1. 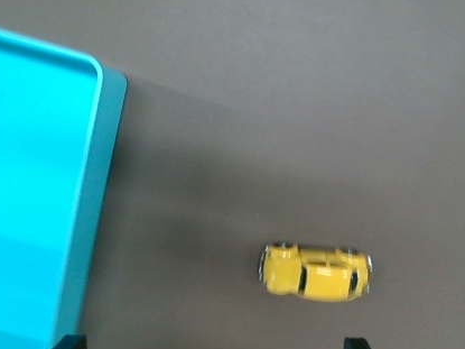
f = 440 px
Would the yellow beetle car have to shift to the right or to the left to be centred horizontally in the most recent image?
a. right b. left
b. left
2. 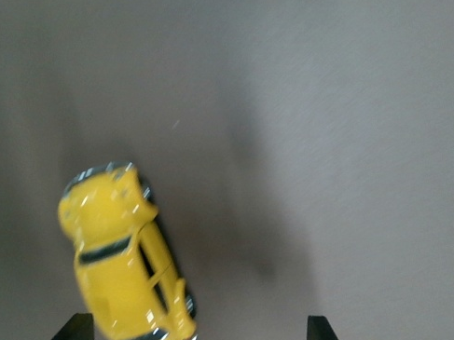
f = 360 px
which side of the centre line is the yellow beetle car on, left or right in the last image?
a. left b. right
a. left
